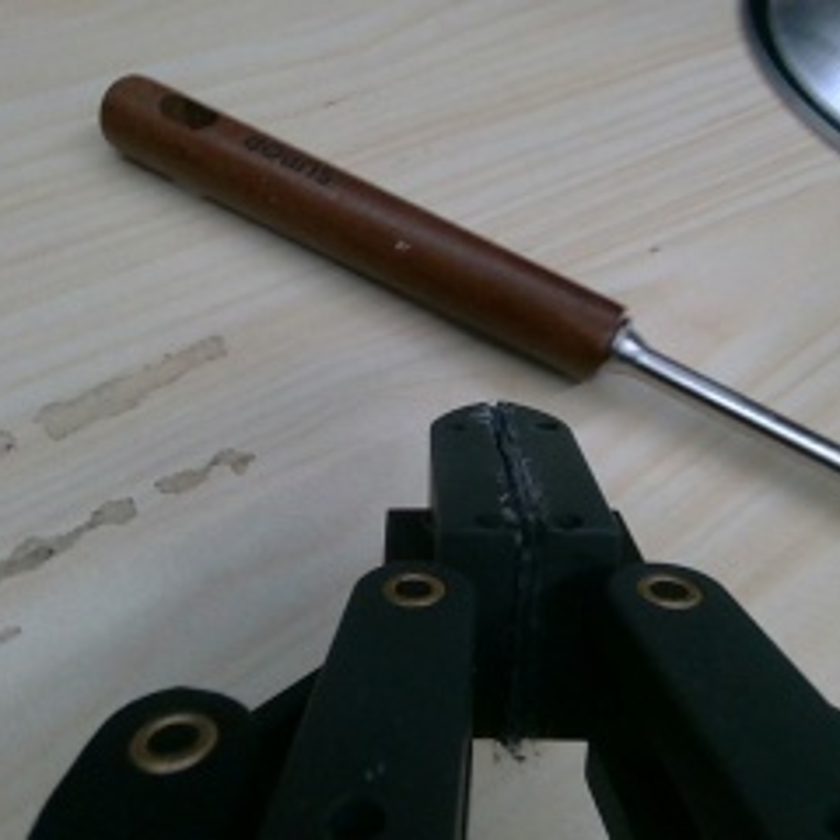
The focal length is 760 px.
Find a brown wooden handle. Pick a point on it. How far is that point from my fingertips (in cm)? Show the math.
Where the fingertips would meet: at (492, 470), depth: about 11.4 cm
Brown wooden handle: at (337, 215), depth: about 16.2 cm
Ahead = object depth - fingertip depth = 16.2 - 11.4 = 4.8 cm
Right of the fingertips: about -2.9 cm
Down from the fingertips: about -5.1 cm
Total distance = sqrt(ahead^2 + right^2 + down^2) = sqrt(4.8^2 + (-2.9)^2 + (-5.1)^2) = 7.6 cm
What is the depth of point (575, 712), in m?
0.080
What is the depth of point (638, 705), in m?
0.063
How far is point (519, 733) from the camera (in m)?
0.081
